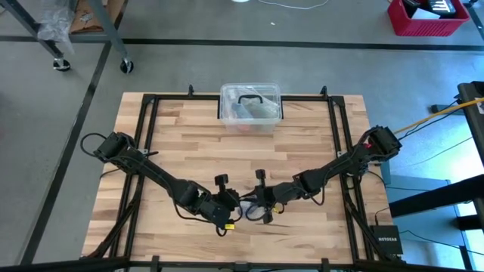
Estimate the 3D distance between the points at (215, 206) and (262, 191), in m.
0.163
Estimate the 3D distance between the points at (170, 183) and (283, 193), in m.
0.329
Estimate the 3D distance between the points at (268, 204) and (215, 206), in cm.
17.8
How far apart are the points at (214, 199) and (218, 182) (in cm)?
7.7
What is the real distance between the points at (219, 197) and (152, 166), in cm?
23.5
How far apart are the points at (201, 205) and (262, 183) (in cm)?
24.6
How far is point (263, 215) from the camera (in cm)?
80.4
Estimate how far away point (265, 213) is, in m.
0.803
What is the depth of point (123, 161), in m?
0.638
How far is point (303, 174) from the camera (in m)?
0.778
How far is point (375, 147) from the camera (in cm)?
71.4
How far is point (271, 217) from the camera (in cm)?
81.3
